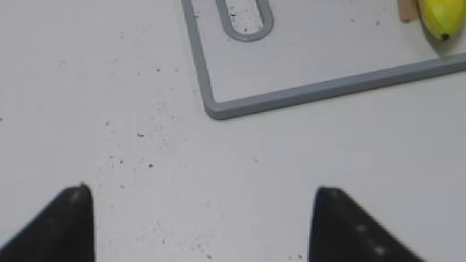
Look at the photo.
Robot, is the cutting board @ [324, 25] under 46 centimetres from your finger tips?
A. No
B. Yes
B.

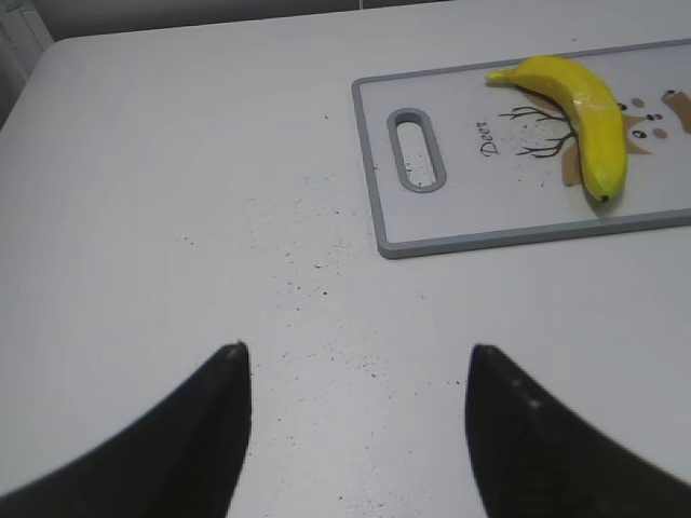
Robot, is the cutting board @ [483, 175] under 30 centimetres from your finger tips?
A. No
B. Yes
A.

